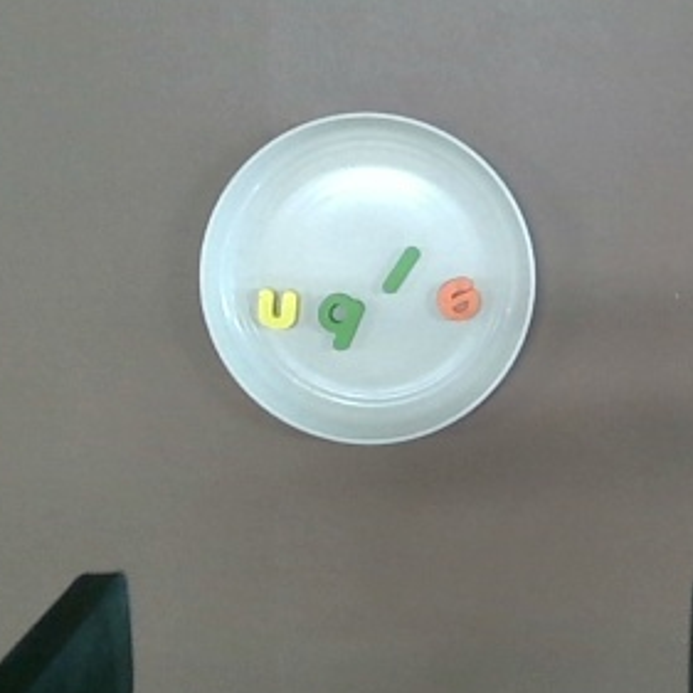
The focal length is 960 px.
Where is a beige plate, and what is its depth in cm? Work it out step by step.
Pixel: (363, 173)
Opposite edges: (198, 279), (536, 279)
Apparent span = 536 - 198 = 338 px
True span ≈ 20.0 cm
Depth = focal length * true span / apparent span = 960 * 20.0 / 338 = 56.8 cm
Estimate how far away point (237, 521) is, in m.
0.608
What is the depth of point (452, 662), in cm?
61.9
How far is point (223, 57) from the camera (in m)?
0.573
